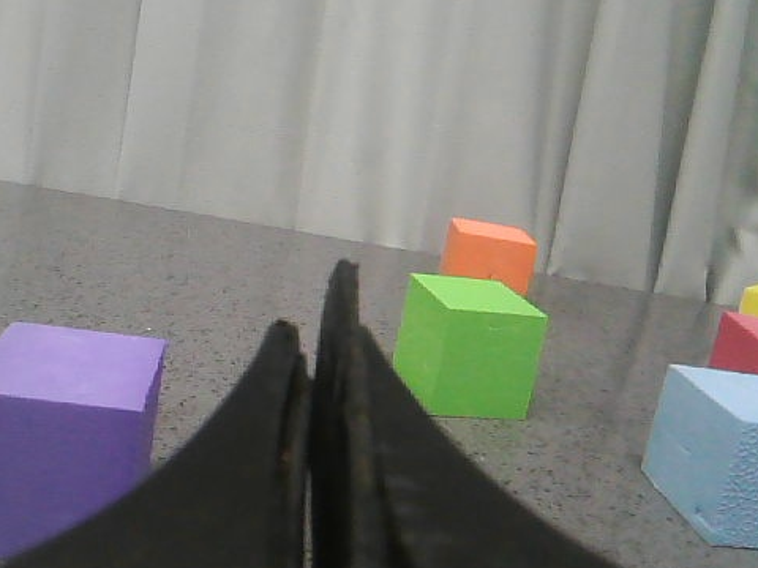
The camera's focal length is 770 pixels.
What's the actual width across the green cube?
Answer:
Looks like 8.2 cm.
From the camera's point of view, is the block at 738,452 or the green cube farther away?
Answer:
The green cube is more distant.
